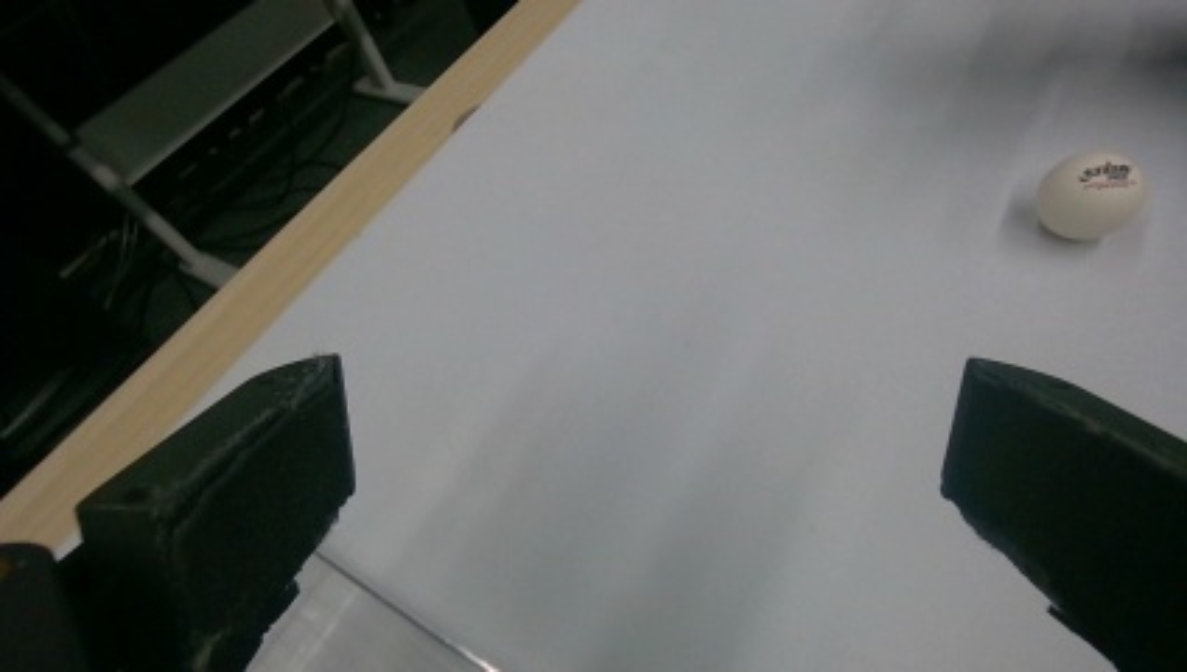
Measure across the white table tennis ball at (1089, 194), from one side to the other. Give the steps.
Real span ≈ 3.6 cm
Edges: (1071, 157), (1107, 230)
Apparent span = √((1107 − 1071)² + (230 − 157)²) = 81 px
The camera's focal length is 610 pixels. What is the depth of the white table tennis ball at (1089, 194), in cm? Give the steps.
Distance = focal length × real span ÷ apparent span = 610 × 3.6 ÷ 81 = 27.1 cm
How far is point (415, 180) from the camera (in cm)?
42.6
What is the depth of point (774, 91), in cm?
40.3
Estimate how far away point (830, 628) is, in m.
0.221
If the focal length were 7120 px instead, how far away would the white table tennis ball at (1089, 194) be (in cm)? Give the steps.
Distance = focal length × real span ÷ apparent span = 7120 × 3.6 ÷ 81 = 316.4 cm
